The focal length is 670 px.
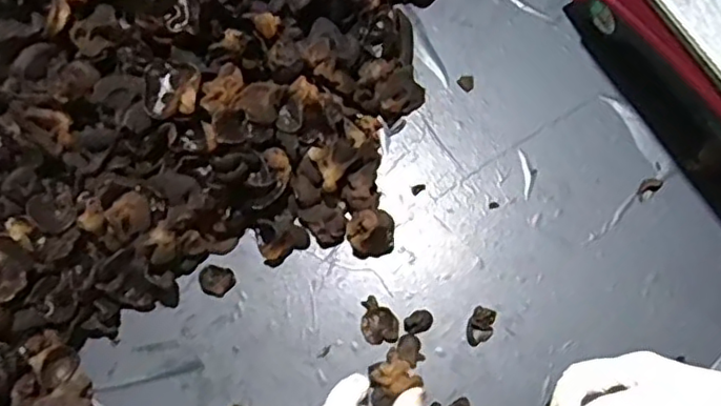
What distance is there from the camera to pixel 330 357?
0.50m

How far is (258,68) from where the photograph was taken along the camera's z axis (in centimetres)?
51.5

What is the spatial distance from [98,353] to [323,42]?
28.6 centimetres

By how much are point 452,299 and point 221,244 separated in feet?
0.60

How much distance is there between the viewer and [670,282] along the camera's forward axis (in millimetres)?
510

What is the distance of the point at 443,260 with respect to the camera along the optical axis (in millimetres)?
517

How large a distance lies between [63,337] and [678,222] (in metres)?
0.47

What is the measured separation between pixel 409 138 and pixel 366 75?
6.1 cm

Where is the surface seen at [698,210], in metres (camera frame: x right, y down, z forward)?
(0.269, 0.006, 0.525)

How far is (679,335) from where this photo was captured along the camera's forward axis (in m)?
0.49

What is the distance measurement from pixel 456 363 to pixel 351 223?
5.17 inches

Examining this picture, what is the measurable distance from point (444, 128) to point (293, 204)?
0.14m

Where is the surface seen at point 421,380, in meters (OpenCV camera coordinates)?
(0.045, 0.129, 0.487)

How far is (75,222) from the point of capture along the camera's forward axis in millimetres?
492

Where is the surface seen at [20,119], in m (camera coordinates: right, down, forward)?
(-0.245, -0.060, 0.489)

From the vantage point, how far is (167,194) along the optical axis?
19.54 inches

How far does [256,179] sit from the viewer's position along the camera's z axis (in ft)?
1.63

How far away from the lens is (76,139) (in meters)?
0.50
